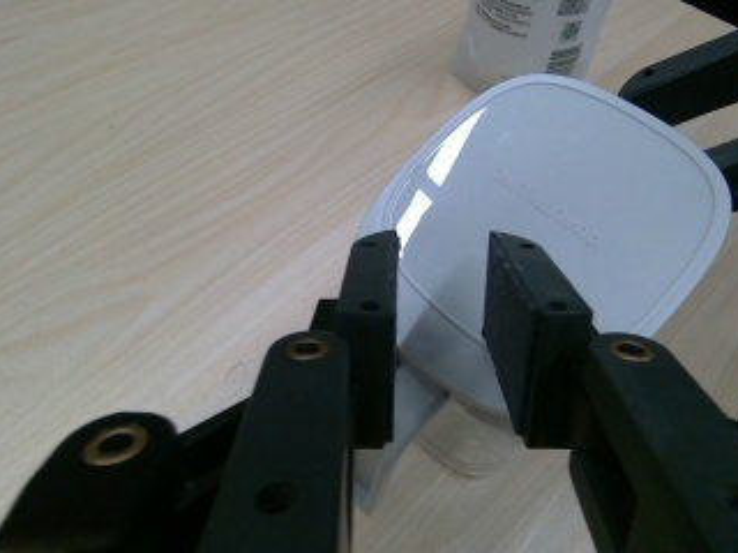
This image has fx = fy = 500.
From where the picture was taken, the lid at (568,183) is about 135 millimeters away.
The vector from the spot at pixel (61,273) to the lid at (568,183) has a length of 241 millimeters.
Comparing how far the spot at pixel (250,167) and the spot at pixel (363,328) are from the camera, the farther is the spot at pixel (250,167).
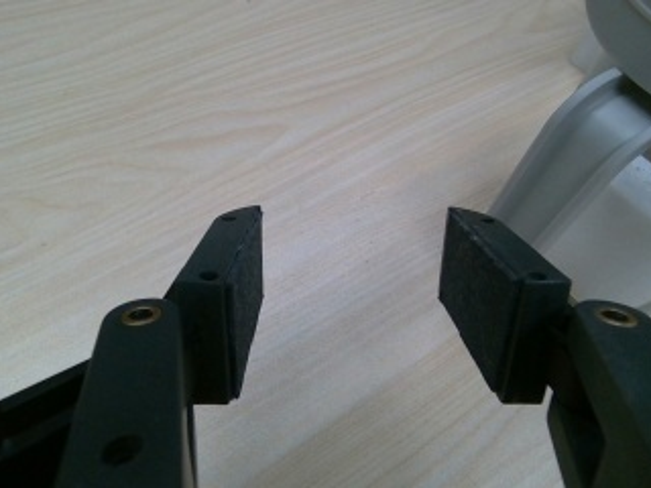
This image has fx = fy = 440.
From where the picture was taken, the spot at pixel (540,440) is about 146 millimeters away.
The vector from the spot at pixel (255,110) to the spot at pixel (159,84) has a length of 56 millimeters.
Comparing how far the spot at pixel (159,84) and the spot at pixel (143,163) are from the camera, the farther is the spot at pixel (159,84).
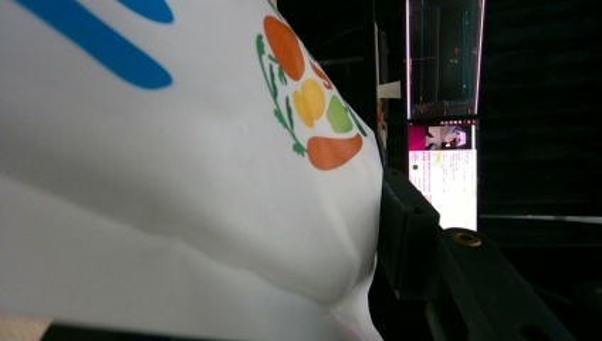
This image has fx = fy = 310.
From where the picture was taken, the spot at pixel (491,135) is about 3581 millimeters away.
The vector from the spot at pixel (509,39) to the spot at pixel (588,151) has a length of 1473 millimeters.
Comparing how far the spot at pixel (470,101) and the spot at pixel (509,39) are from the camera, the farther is the spot at pixel (470,101).
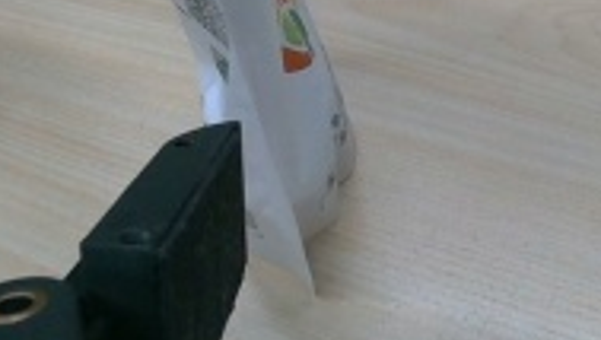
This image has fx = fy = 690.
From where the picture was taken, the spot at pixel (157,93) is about 246 millimeters away.
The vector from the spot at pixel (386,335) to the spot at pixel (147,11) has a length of 168 millimeters.
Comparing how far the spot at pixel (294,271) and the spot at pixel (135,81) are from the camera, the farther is the spot at pixel (135,81).
